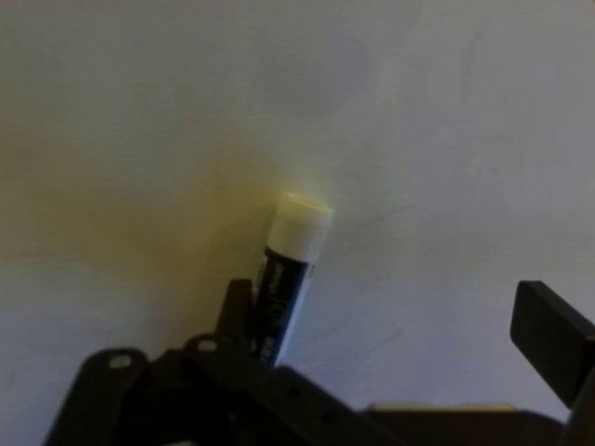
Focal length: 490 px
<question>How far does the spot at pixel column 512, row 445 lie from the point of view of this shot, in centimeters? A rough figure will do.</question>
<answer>9 centimeters, roughly.</answer>
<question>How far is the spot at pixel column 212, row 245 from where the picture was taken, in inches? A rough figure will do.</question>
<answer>Approximately 7 inches.</answer>
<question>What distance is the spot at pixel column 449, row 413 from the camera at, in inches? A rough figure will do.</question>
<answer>About 4 inches from the camera.</answer>
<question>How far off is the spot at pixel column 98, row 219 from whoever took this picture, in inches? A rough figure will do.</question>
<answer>Somewhere near 6 inches.</answer>
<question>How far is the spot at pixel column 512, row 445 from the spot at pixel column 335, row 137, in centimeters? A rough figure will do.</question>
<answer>approx 11 centimeters</answer>
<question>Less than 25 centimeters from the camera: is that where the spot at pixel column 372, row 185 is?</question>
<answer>yep</answer>
